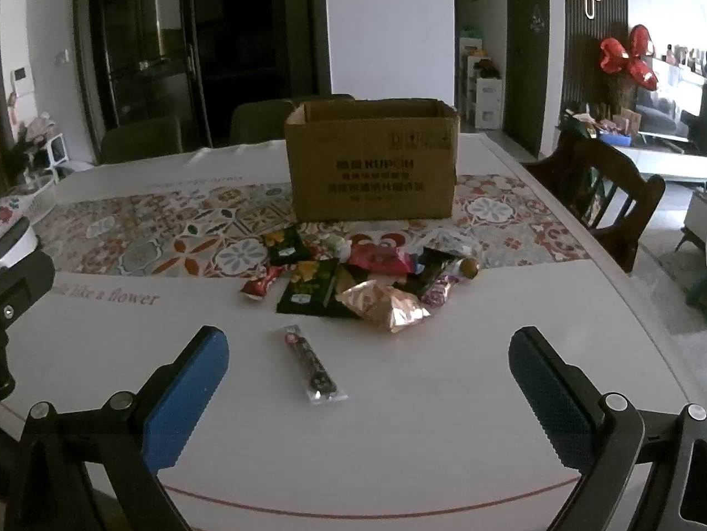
Suppose the fingers open to 98 mm. Is the cardboard box at pixel <362, 158> narrow enough to slip between them? True or false?

false

If the small black packet at pixel <285, 246> marks the destination, how far should the cardboard box at pixel <362, 158> travel left/right, up/down and forward/back as the camera sees it?

left by 98 mm, down by 115 mm, back by 18 mm

